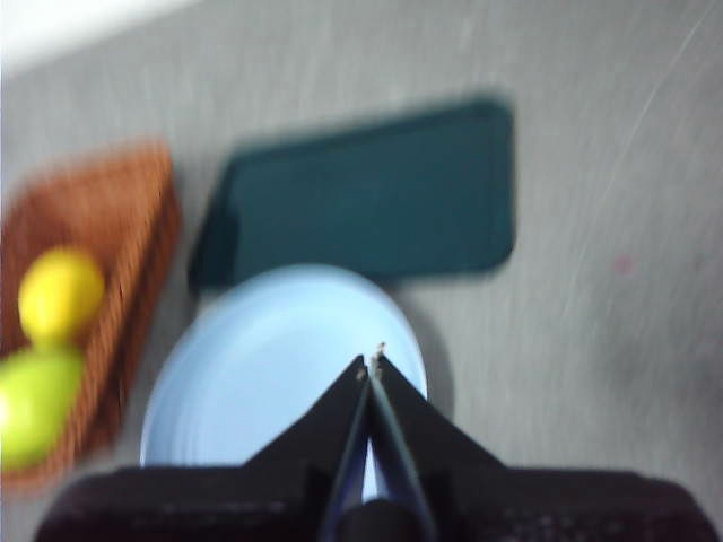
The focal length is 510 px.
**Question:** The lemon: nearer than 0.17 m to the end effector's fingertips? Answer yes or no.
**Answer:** no

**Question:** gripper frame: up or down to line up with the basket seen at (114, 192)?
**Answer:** down

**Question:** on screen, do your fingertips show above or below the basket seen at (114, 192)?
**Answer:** below

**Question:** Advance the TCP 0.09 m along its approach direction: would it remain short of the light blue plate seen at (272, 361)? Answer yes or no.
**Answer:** yes

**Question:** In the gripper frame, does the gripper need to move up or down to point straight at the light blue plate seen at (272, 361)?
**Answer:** down

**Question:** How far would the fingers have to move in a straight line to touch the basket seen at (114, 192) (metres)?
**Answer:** 0.443

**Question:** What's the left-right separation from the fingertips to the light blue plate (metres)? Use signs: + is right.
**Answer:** -0.069

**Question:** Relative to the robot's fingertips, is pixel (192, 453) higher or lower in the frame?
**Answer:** lower

